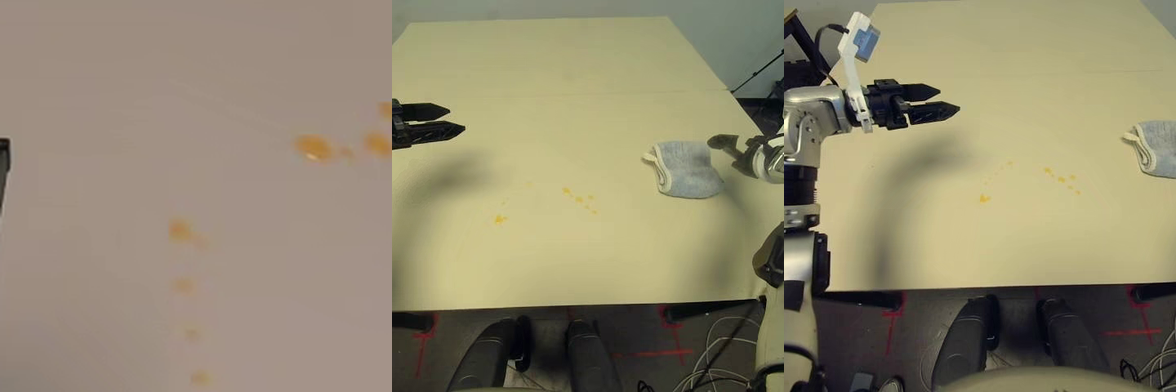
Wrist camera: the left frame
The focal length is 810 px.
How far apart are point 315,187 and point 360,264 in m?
0.04

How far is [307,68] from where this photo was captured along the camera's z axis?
380mm

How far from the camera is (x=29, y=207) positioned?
29.9 centimetres

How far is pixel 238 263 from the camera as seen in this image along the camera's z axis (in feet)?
1.03

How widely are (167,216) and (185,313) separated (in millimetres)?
41

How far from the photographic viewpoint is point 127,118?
0.33 m

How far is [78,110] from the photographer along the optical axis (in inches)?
12.95

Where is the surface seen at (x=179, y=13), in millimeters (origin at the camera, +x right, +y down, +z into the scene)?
(-8, -87, 375)

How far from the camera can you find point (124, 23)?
0.36 m

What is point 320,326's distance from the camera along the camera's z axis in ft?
1.01

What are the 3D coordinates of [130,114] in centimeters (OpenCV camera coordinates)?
(-2.7, -3.4, 33.5)

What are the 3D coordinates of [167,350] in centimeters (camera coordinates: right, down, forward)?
(-1.0, 5.4, 28.7)

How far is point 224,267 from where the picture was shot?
31.0cm

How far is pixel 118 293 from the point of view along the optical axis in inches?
11.55
